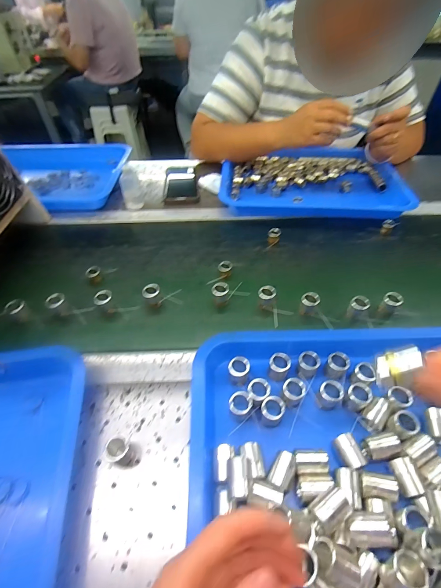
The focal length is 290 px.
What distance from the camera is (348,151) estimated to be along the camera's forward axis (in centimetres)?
75.6

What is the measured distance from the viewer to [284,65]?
644 mm

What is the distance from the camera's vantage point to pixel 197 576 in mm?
161

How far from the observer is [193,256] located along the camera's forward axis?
1.706ft

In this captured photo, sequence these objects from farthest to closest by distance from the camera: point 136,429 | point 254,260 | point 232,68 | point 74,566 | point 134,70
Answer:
point 134,70 → point 232,68 → point 254,260 → point 136,429 → point 74,566

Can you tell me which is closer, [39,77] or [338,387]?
[338,387]

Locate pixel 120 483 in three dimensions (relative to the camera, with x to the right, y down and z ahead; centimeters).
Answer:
(-9.8, 18.5, 28.7)

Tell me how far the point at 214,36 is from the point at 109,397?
1.958 metres

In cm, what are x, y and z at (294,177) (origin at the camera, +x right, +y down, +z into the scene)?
(16.5, -26.1, 65.7)

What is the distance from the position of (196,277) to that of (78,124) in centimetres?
193.1

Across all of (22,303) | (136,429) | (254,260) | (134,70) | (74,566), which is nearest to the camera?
(74,566)

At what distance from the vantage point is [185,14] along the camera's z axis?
4.998 feet

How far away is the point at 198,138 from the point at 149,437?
627 mm

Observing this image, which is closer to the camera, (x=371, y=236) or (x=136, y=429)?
(x=136, y=429)

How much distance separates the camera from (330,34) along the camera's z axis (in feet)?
1.971

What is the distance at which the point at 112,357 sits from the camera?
0.374m

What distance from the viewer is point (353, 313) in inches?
16.37

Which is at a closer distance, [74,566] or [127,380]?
[74,566]

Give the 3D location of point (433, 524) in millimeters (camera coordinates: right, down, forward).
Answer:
(174, 189, 240)

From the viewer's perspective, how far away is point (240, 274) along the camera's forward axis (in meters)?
0.474

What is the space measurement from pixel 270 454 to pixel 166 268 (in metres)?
0.319

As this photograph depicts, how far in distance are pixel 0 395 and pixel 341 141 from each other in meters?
0.866

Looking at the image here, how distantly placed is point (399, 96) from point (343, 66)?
0.193 m
